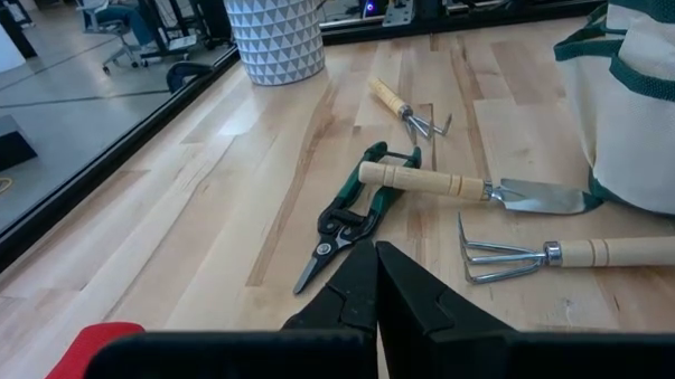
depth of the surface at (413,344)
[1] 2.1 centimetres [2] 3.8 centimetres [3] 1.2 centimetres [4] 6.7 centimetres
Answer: 4
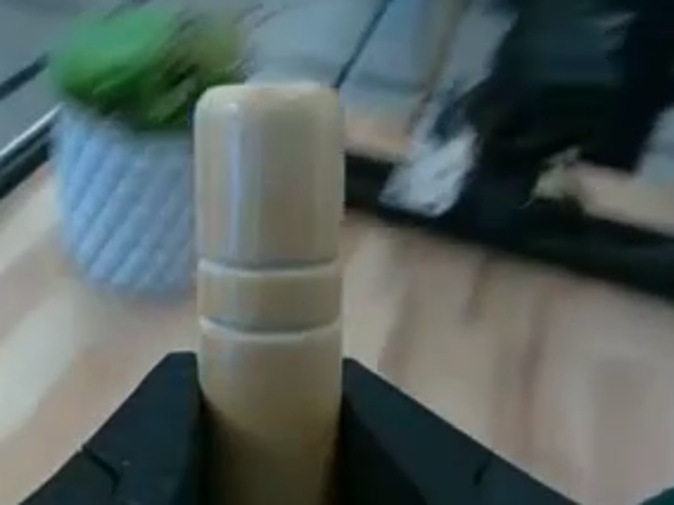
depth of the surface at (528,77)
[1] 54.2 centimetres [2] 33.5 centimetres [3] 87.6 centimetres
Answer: 1
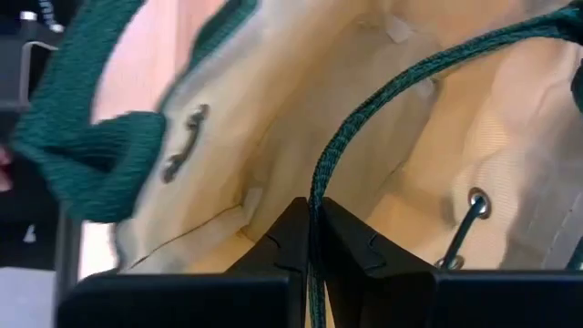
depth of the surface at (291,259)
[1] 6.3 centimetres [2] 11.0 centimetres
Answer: 1
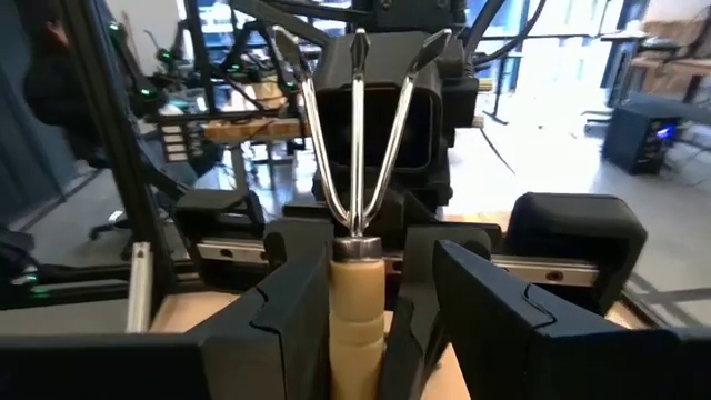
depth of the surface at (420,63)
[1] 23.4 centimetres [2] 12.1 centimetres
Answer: 2
